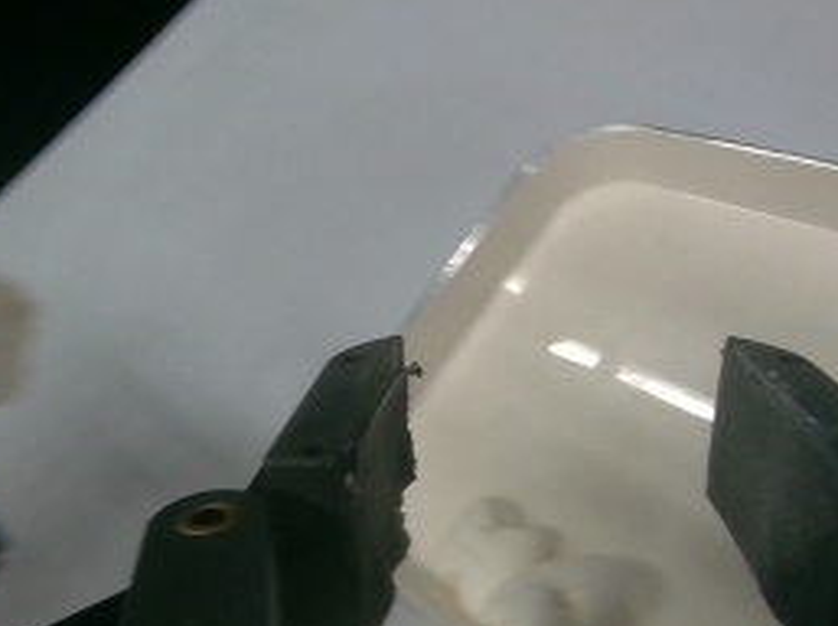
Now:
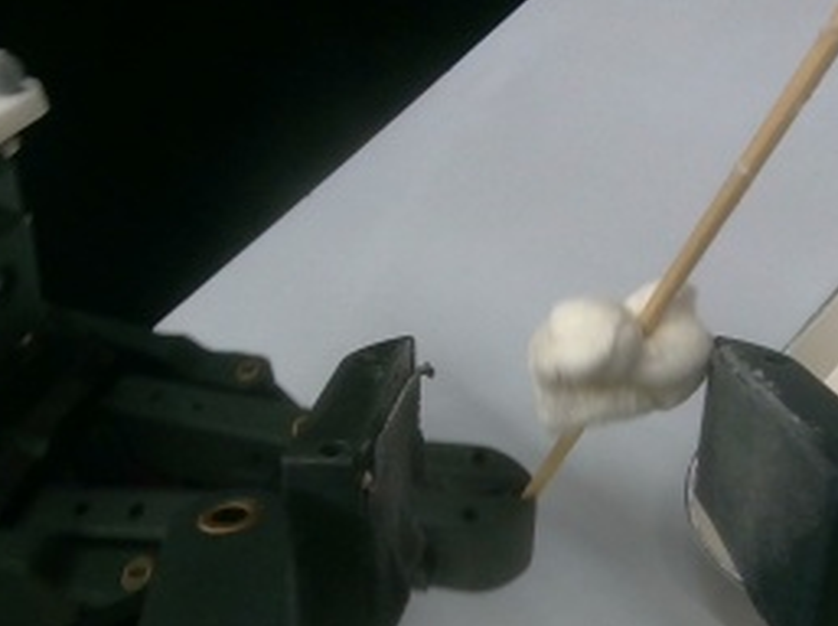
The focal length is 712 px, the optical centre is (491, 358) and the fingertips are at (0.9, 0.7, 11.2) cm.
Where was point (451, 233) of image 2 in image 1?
[145, 217]
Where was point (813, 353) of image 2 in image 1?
[448, 316]
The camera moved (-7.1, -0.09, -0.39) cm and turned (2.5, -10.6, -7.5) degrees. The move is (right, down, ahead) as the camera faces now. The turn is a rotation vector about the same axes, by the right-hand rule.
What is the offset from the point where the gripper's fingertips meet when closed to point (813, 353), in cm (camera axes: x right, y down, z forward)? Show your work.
In image 1: (448, 316)
Lens distortion: small
With the camera's turn undone = (448, 316) rotated by (-2.5, 10.6, 7.5) degrees = (584, 350)
Disparity in x = 584 - 813 = -229 px
Pixels from centre = 584 - 491 = 93 px
Depth = (focal length * move right - pixels from centre * move ahead) / disparity = (712 * (-7.1) - 93 * (-0.39)) / (-229) = (-5055.2 - (-36.27)) / (-229) = -5018.93 / (-229) = 21.9 cm
Right of the camera = (x - centre x) * depth / focal length = (813 - 491) * 21.9 / 712 = 9.9 cm
Down from the camera = (y - centre y) * depth / focal length = (353 - 358) * 21.9 / 712 = -0.2 cm
Offset = (right, down, depth) - fingertips = (9.9, -0.2, 21.9) - (0.9, 0.7, 11.2) = (9.0, -0.9, 10.7) cm
Between the fingers? no
